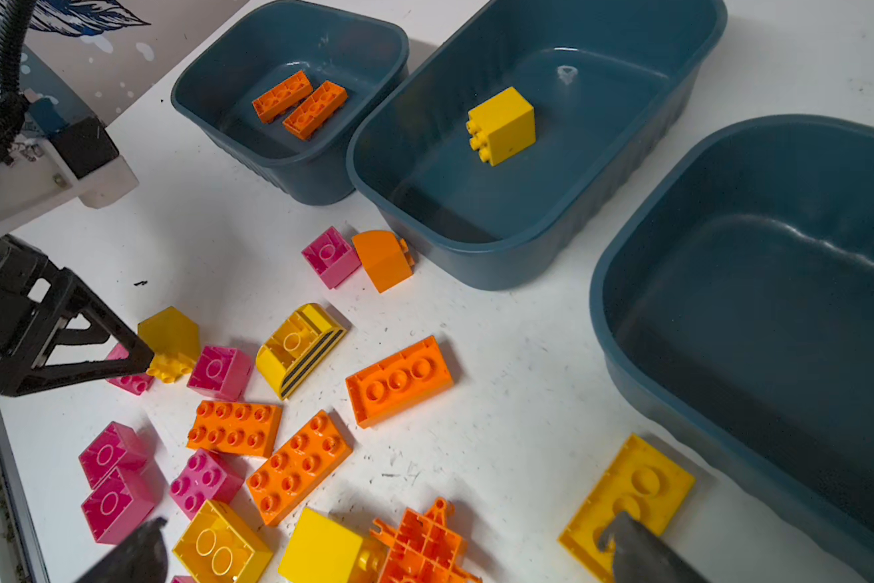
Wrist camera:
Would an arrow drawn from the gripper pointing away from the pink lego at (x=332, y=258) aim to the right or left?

right

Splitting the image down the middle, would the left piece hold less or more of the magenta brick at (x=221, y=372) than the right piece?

more

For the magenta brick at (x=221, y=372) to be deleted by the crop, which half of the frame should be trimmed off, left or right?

left

